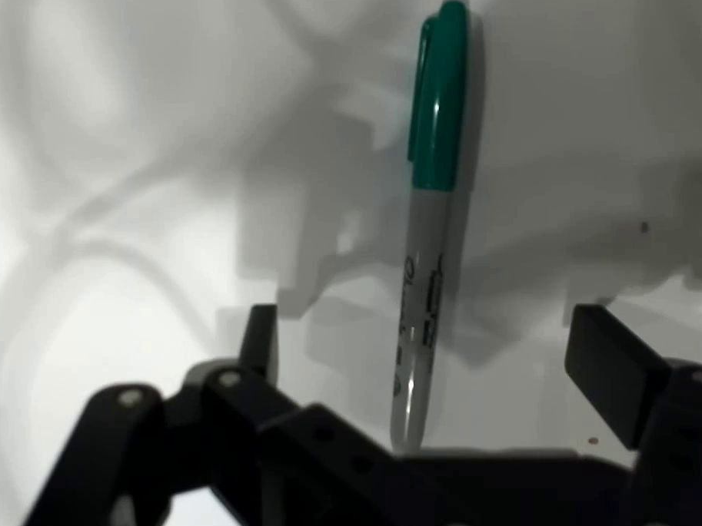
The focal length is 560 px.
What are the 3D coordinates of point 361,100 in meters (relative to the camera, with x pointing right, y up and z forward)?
(0.003, 0.050, 0.172)

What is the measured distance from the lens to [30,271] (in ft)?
0.57

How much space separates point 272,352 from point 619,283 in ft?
0.39

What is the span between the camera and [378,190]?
17.8cm

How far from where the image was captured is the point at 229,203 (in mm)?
175

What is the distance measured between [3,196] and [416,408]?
0.482 feet

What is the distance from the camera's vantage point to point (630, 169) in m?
0.18

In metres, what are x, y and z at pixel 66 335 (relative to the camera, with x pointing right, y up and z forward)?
(-0.093, -0.024, 0.179)

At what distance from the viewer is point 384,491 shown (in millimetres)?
78

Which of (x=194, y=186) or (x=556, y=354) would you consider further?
(x=556, y=354)

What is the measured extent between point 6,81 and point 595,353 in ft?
0.59

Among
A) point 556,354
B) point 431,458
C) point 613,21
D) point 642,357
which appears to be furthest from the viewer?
point 556,354

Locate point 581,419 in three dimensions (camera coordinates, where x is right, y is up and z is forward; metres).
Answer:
(0.079, -0.054, 0.200)

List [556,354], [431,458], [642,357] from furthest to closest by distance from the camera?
1. [556,354]
2. [642,357]
3. [431,458]

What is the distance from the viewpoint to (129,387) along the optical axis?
0.357ft

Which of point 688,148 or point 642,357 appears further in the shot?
point 688,148

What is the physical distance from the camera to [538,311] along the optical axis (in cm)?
19.0

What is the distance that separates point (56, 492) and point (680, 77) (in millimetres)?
194

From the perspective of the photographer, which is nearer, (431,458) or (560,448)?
(431,458)

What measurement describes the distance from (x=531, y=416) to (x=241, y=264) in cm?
11.2

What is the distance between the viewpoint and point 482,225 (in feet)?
0.60

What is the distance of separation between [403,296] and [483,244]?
0.03 m

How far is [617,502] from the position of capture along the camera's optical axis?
0.273ft
